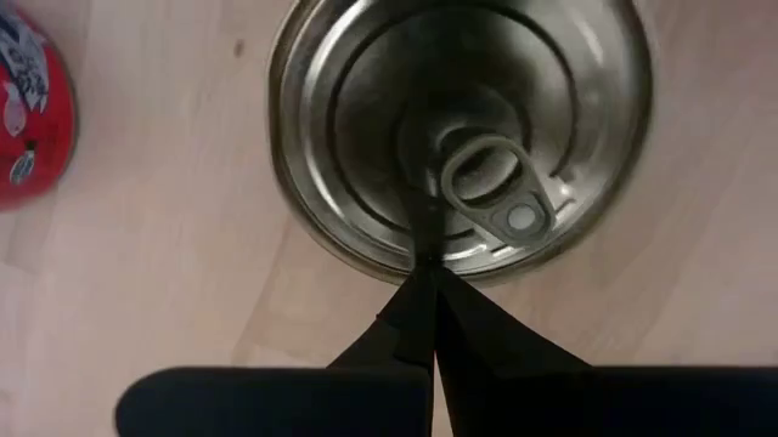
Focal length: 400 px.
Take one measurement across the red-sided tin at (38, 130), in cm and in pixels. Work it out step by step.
Real size ≈ 6.1 cm
Endpoints: (38, 27), (38, 196)
Apparent size = 196 - 27 = 169 px
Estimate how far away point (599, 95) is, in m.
0.130
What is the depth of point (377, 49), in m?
0.130
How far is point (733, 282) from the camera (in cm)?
14.4
